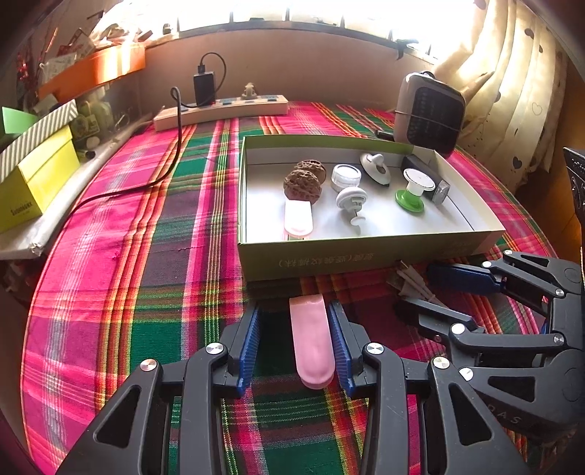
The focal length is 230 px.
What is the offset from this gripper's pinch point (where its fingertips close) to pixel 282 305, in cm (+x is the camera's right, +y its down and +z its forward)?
(-0.5, -0.1, 0.0)

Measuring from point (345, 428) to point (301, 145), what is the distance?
0.24 metres

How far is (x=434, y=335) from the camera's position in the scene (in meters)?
0.10

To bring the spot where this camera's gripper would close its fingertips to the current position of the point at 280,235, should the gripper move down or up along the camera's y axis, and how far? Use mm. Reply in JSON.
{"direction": "up", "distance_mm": 44}

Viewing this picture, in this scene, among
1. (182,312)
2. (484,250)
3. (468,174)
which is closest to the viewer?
(182,312)

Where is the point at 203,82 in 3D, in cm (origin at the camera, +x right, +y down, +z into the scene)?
(-15.6, -29.3, 29.6)

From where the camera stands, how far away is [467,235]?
0.440 feet

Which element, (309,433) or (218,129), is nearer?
(309,433)

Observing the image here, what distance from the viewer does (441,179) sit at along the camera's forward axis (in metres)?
0.19

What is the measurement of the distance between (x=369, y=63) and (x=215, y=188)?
0.55 meters

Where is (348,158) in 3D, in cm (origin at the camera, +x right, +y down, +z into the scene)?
(6.3, -10.0, 23.2)

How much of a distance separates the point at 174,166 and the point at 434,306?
0.28m

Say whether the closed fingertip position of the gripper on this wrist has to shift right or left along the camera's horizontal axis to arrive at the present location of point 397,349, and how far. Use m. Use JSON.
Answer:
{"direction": "right", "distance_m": 0.063}

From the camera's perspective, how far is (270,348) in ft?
0.37

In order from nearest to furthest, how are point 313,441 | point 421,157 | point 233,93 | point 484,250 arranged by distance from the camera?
point 313,441, point 484,250, point 421,157, point 233,93

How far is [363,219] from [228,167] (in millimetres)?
150

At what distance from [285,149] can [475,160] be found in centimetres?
46.8

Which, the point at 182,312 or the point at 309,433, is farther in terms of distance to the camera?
the point at 182,312

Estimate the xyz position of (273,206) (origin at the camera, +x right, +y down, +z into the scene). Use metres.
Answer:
(-0.015, -0.035, 0.183)

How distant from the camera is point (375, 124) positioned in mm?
376

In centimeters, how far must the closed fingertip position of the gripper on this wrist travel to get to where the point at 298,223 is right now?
5.1

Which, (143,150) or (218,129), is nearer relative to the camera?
(143,150)

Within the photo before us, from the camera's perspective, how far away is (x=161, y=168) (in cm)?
22.3

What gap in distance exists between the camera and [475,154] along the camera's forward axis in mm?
533

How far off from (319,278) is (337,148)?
153 mm

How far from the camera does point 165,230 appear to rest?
16.3cm

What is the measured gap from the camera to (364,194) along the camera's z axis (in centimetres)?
16.8
